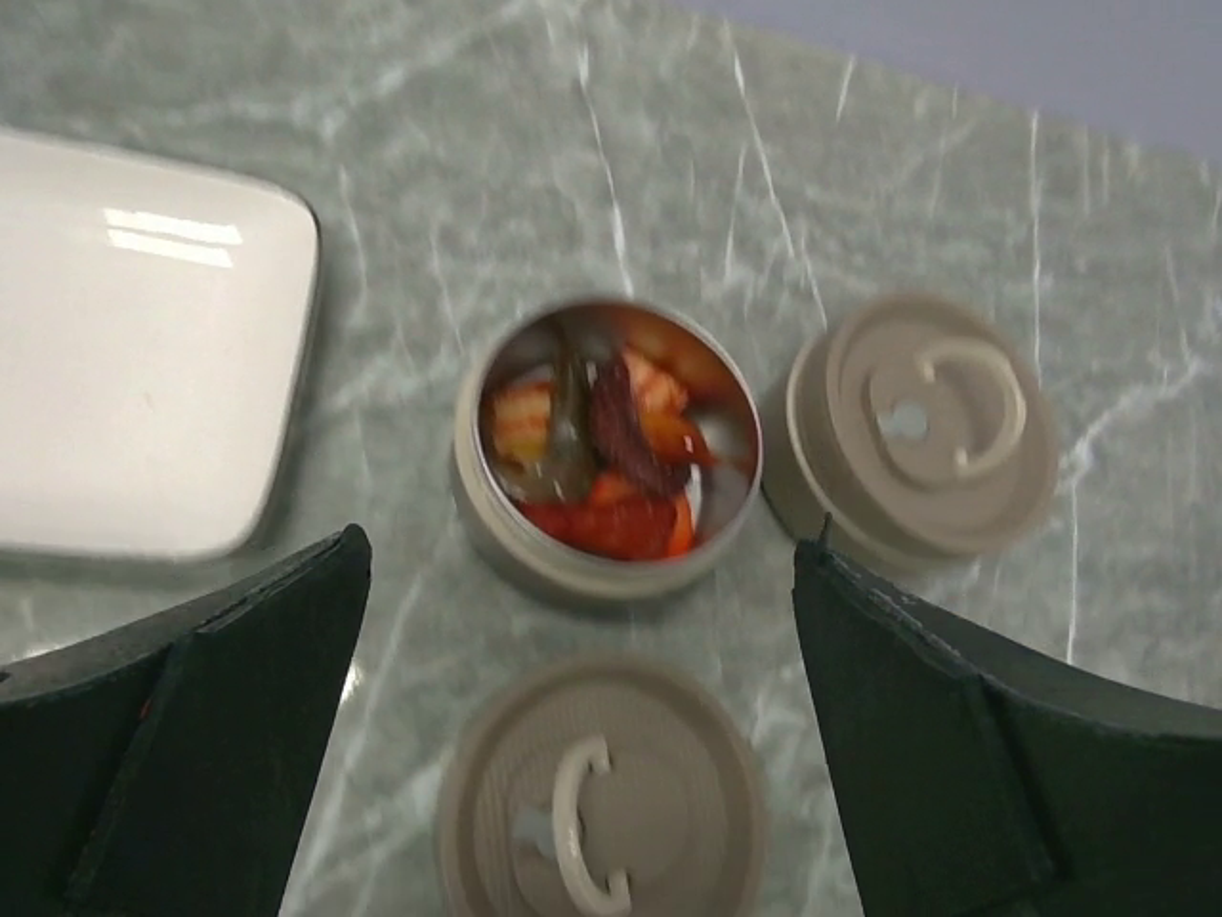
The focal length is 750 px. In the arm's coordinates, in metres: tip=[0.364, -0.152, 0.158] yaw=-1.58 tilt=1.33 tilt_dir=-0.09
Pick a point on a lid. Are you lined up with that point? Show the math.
Lid: pixel (600, 793)
Going straight down, the gripper lands at: (468, 669)
Offset right in the image ≈ 0.046 m
Offset up in the image ≈ -0.042 m
Image right, in the arm's axes = (cos(yaw), sin(yaw)) = (cos(-1.58), sin(-1.58)) = (-0.009, -1.000)
Image up, in the arm's axes = (-sin(yaw), cos(yaw)) = (1.000, -0.009)
Move = offset right · image right + offset up · image up = 0.046 · (-0.009, -1.000) + (-0.042) · (1.000, -0.009) = (-0.042, -0.046) m
Target = tip + move = (0.364, -0.152) + (-0.042, -0.046) = (0.322, -0.198) m
Length of the move = √((-0.042)² + (-0.046)²) = 0.062 m
Lined up (within 0.02 m)? 0.062 ≥ 0.02, so no
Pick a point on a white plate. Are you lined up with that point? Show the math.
White plate: pixel (159, 277)
Going straight down, the gripper lands at: (468, 669)
Offset right in the image ≈ -0.131 m
Offset up in the image ≈ 0.129 m
Image right, in the arm's axes = (cos(yaw), sin(yaw)) = (cos(-1.58), sin(-1.58)) = (-0.009, -1.000)
Image up, in the arm's axes = (-sin(yaw), cos(yaw)) = (1.000, -0.009)
Move = offset right · image right + offset up · image up = -0.131 · (-0.009, -1.000) + 0.129 · (1.000, -0.009) = (0.130, 0.130) m
Target = tip + move = (0.364, -0.152) + (0.130, 0.130) = (0.494, -0.022) m
Length of the move = √(0.130² + 0.130²) = 0.184 m
Lined up (within 0.02 m)? 0.184 ≥ 0.02, so no
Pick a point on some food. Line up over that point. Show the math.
Food: pixel (596, 459)
Going straight down, the gripper lands at: (468, 669)
Offset right in the image ≈ 0.036 m
Offset up in the image ≈ 0.075 m
Image right, in the arm's axes = (cos(yaw), sin(yaw)) = (cos(-1.58), sin(-1.58)) = (-0.009, -1.000)
Image up, in the arm's axes = (-sin(yaw), cos(yaw)) = (1.000, -0.009)
Move = offset right · image right + offset up · image up = 0.036 · (-0.009, -1.000) + 0.075 · (1.000, -0.009) = (0.075, -0.037) m
Target = tip + move = (0.364, -0.152) + (0.075, -0.037) = (0.439, -0.189) m
Length of the move = √(0.075² + (-0.037)²) = 0.084 m
Lined up already (within 0.02 m)? 0.084 ≥ 0.02, so no
